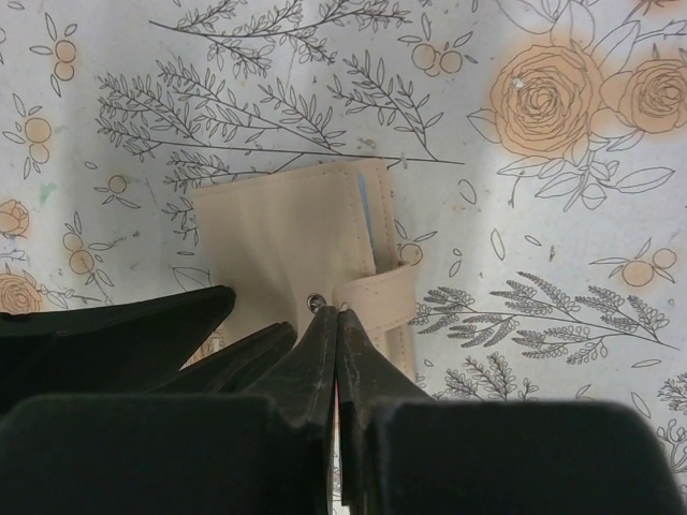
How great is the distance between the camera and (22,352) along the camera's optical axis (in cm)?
12.8

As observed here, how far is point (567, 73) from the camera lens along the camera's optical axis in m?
0.17

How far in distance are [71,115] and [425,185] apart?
155 mm

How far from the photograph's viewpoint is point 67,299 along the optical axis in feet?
0.72

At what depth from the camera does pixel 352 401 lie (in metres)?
0.07

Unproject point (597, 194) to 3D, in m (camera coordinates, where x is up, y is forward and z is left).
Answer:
(0.024, 0.179, -0.098)

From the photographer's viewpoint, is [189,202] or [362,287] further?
[189,202]

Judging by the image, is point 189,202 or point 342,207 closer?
point 342,207

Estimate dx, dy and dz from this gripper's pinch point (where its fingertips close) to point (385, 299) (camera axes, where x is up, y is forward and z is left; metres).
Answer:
(0.004, 0.026, -0.018)

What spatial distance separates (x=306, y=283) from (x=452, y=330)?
0.216ft

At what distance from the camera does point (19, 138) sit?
0.674ft

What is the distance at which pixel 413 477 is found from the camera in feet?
0.10

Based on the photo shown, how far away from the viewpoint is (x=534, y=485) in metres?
0.03

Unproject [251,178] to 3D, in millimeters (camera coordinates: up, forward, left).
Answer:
(31, 183, 36)

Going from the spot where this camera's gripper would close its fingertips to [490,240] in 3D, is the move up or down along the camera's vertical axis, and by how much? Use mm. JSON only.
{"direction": "up", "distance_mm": 27}

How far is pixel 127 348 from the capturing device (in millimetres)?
158

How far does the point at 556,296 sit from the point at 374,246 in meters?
0.08

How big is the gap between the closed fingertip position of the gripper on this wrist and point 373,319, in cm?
3.0

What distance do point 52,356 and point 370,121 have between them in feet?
0.45

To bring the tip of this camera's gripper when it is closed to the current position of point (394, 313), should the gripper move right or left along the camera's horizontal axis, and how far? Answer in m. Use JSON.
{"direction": "right", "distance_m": 0.021}

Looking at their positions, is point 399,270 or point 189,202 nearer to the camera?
point 399,270

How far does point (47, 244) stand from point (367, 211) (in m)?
0.15

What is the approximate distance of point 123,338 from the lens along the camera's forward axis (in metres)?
0.16

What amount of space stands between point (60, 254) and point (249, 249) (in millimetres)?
97

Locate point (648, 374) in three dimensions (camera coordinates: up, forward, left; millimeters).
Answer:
(-48, 190, -126)
